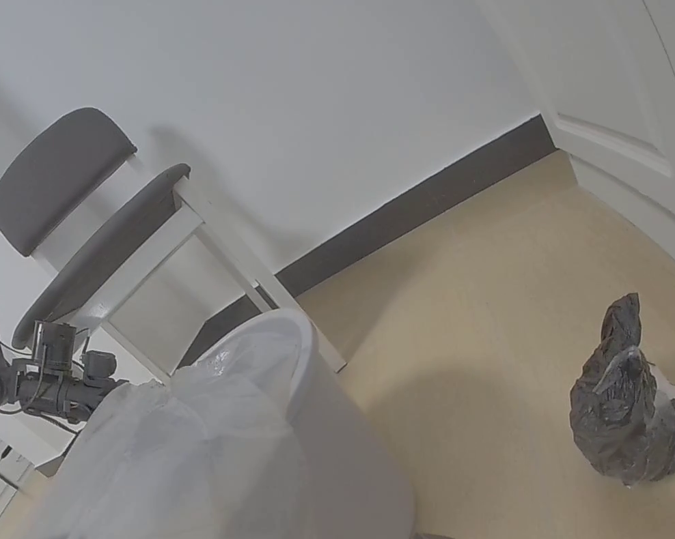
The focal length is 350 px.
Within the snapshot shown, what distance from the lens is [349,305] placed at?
82.5 cm

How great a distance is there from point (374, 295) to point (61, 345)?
61.5 cm

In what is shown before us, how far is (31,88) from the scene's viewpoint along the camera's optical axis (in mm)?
784

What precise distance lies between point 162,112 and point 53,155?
0.298m

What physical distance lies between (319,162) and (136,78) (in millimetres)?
519

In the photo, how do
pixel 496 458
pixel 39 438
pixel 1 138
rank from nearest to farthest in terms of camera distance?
pixel 496 458
pixel 1 138
pixel 39 438

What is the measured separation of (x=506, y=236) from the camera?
674 millimetres

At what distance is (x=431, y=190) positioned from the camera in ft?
2.955

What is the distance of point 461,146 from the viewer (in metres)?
0.848

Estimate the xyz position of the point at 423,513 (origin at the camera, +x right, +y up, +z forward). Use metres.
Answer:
(0.105, -0.246, 0.319)

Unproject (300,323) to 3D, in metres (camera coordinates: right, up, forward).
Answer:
(-0.028, -0.040, 0.270)

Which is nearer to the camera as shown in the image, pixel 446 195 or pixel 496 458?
pixel 496 458

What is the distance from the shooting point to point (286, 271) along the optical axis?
103.1 centimetres

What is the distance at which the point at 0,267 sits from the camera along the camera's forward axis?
75.2cm

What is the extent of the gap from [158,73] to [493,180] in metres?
0.847

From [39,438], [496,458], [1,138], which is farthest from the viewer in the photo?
[39,438]

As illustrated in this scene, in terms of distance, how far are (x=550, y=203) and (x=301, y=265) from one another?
63.1 cm

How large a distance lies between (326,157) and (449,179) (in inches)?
11.64

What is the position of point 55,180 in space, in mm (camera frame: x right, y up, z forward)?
(-636, 253, 677)

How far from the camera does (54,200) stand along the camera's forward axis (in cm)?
67.5

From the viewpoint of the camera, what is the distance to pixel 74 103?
0.818m

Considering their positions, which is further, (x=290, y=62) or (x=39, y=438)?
(x=39, y=438)

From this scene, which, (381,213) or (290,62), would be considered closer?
(290,62)
